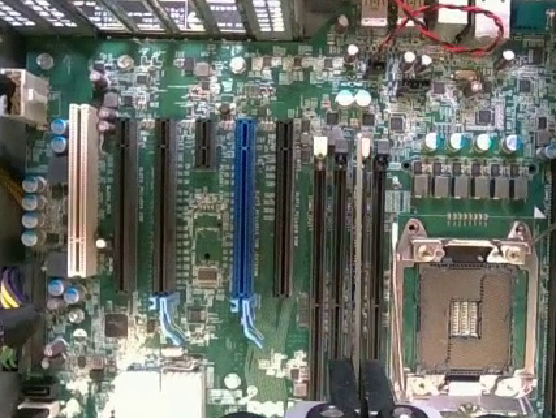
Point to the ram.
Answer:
(361, 250)

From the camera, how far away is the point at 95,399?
269 mm

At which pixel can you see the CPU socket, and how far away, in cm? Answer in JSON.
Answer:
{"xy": [465, 317], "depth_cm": 25.8}

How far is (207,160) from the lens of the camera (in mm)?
260

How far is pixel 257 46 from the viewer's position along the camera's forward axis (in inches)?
10.55

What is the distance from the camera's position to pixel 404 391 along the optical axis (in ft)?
0.84

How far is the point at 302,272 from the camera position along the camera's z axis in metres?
0.27

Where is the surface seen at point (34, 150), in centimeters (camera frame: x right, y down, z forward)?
(-12.4, -3.0, 27.2)

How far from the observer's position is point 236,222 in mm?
263

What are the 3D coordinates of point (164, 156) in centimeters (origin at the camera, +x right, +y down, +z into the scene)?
(-5.6, -2.6, 26.0)

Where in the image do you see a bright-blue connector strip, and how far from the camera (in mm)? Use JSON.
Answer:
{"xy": [244, 211], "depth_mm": 262}

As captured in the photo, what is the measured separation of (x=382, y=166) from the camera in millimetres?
252

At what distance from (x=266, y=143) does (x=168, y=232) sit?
0.220 ft

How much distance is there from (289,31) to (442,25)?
7.3 centimetres

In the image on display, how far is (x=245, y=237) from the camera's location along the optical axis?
261 millimetres

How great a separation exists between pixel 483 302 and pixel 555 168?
7.8 centimetres

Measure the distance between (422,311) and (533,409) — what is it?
7.9 centimetres
